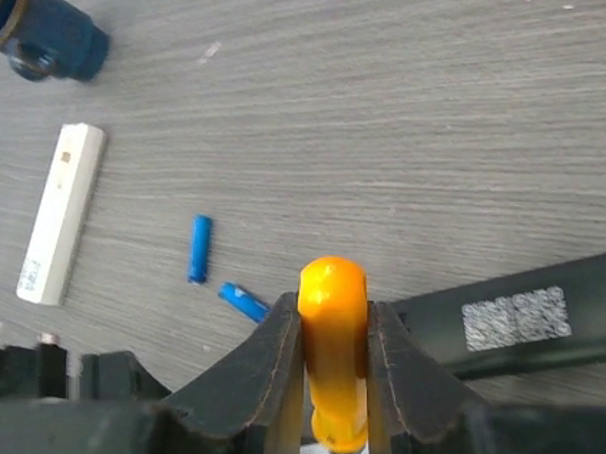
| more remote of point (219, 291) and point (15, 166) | point (15, 166) |
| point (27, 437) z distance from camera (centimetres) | 3 |
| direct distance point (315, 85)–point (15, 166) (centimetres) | 38 |
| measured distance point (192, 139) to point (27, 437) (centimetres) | 38 |
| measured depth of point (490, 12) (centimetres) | 27 |
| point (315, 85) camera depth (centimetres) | 34 |
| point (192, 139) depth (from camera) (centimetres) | 40 |
